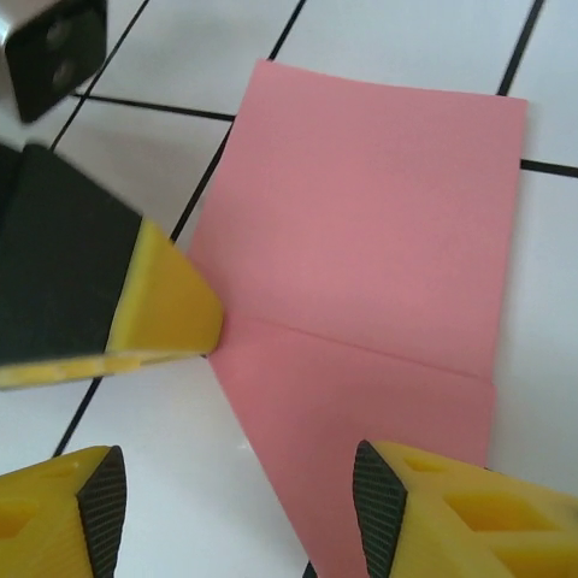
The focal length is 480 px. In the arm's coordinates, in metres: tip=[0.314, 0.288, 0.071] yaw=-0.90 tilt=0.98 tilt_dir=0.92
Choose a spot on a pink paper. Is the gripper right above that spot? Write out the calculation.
Pink paper: at (308, 396)
Spot straight below the gripper: (309, 491)
Error right in the image: about 0.003 m
Error up in the image: about 0.028 m
Image right, in the arm's axes = (cos(yaw), sin(yaw)) = (cos(-0.90), sin(-0.90)) = (0.622, -0.783)
Image up, in the arm's axes = (-sin(yaw), cos(yaw)) = (0.783, 0.622)
Move = error right * image right + error up * image up = 0.003 * (0.622, -0.783) + 0.028 * (0.783, 0.622) = (0.024, 0.015) m
Target = tip + move = (0.314, 0.288) + (0.024, 0.015) = (0.338, 0.303) m
Length of the move = sqrt(0.024^2 + 0.015^2) = 0.028 m
Lined up (within 0.02 m)? 0.028 >= 0.02, so no
